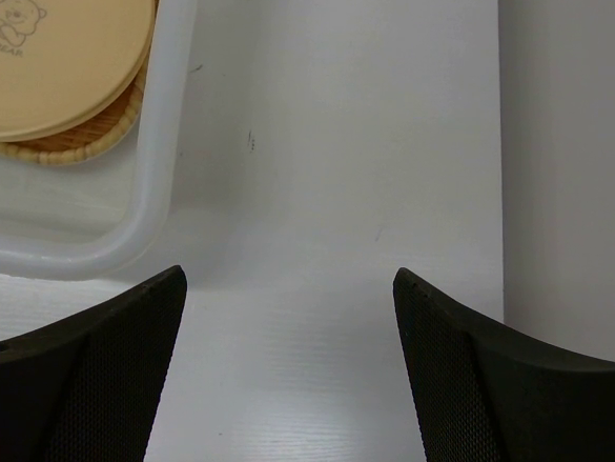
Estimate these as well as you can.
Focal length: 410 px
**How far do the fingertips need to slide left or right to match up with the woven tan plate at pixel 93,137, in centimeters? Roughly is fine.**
Best guess: 15 cm left.

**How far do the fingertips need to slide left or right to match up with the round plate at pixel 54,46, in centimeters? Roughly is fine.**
Best guess: 17 cm left.

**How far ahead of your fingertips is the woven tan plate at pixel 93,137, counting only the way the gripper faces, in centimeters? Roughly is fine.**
15 cm more.

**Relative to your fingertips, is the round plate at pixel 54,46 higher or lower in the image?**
The round plate at pixel 54,46 is higher in the image.

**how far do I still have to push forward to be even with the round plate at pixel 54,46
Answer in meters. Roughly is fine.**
It's 0.20 m.

